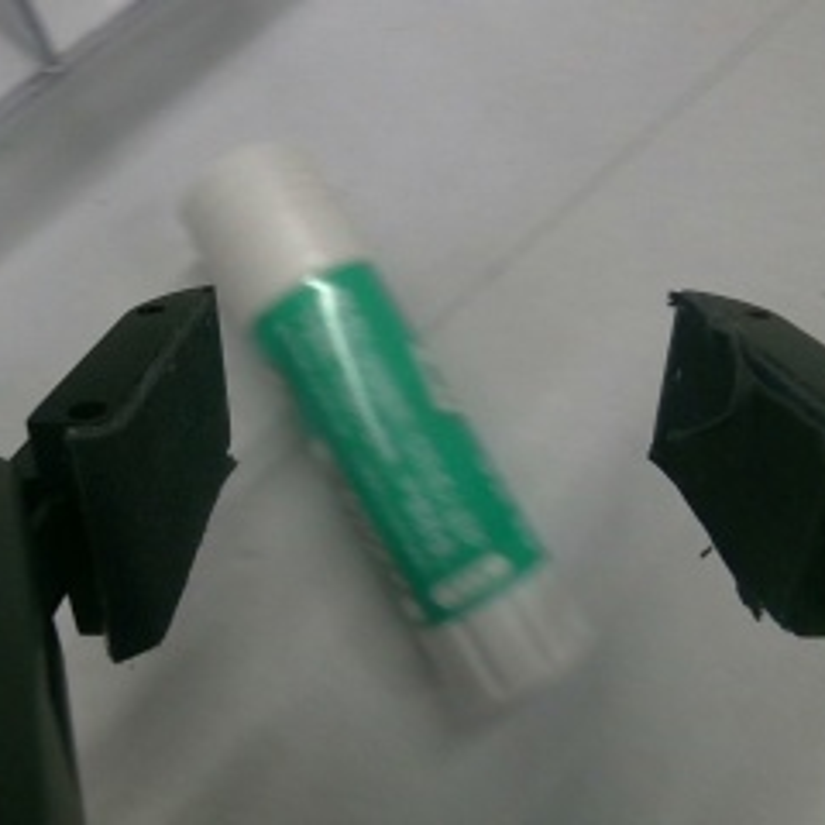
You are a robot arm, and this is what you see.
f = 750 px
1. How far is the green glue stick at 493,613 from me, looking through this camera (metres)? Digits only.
0.112
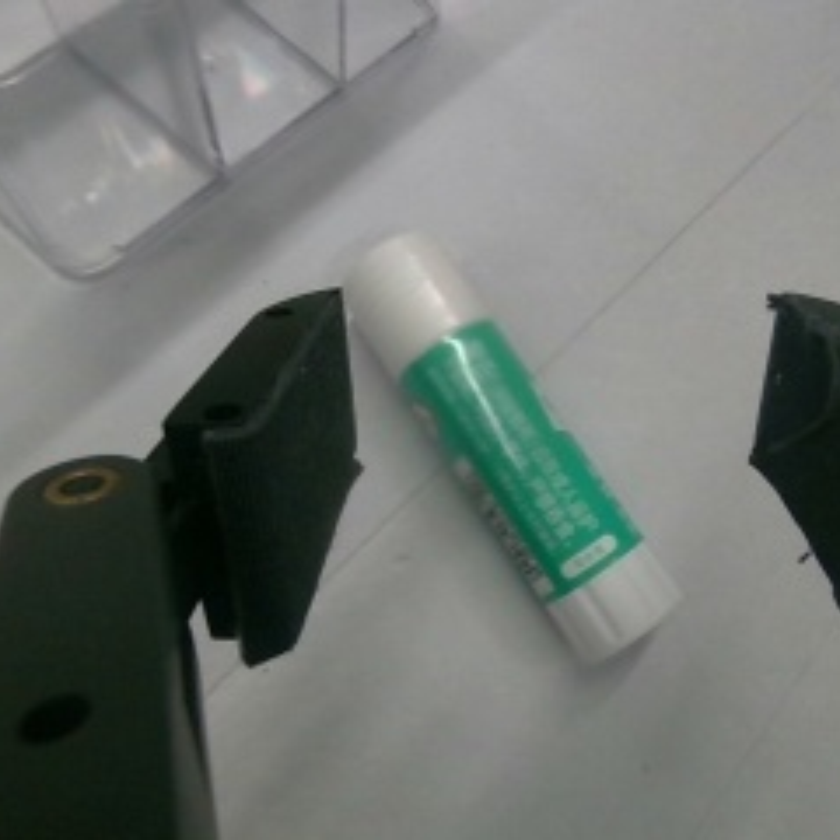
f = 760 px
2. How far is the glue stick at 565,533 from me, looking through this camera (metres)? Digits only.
0.149
